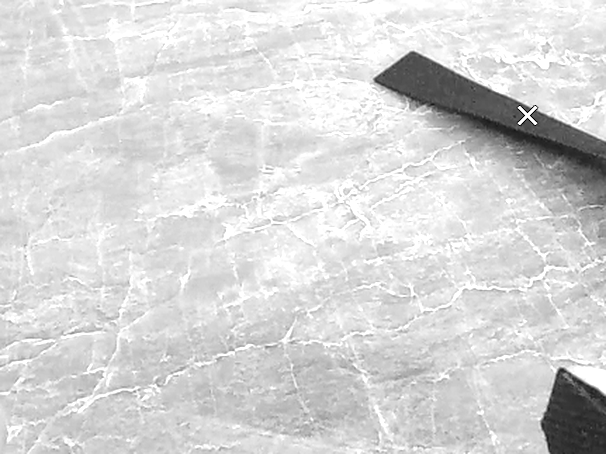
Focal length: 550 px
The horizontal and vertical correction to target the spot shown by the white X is 9.7 centimeters to the right and 0.7 centimeters up.
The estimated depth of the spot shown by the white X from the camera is 21.1 centimeters.
